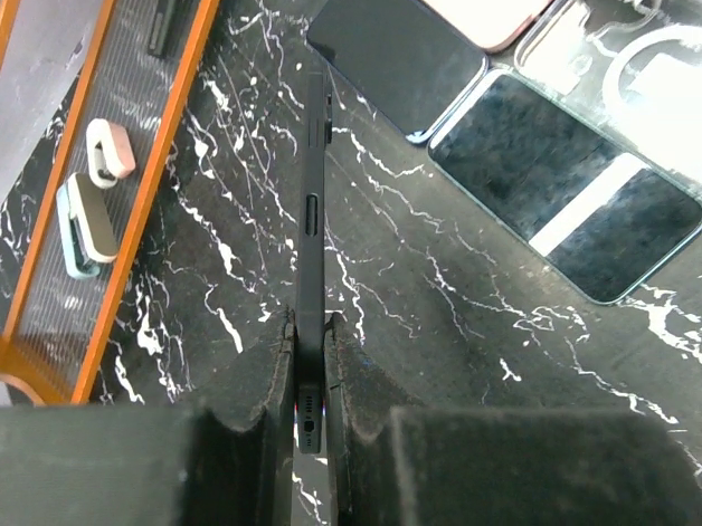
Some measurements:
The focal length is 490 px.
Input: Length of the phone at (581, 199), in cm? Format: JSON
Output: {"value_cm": 14.5}
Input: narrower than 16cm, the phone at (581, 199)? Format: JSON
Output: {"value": true}
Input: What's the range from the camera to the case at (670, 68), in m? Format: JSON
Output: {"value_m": 0.252}
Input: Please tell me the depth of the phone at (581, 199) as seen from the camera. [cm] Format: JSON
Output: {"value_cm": 26.6}
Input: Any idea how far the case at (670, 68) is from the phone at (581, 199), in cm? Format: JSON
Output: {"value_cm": 8.0}
